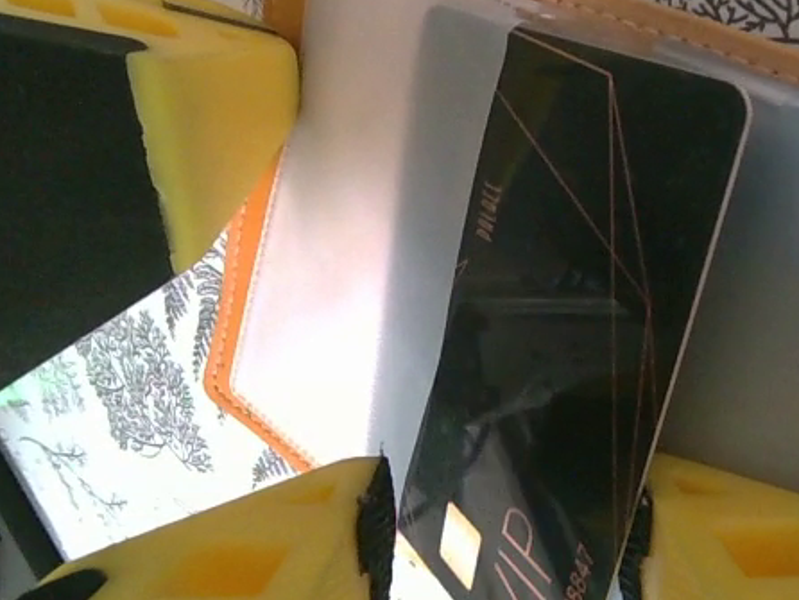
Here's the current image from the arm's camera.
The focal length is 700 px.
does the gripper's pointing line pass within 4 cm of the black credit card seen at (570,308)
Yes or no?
yes

